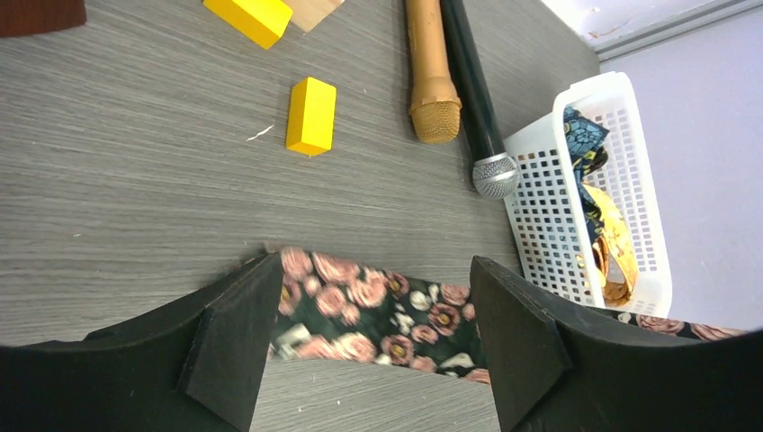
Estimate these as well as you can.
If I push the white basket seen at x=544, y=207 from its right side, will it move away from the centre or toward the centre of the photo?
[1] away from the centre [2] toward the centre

2

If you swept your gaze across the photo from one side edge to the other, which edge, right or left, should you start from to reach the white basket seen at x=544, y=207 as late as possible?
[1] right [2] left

2

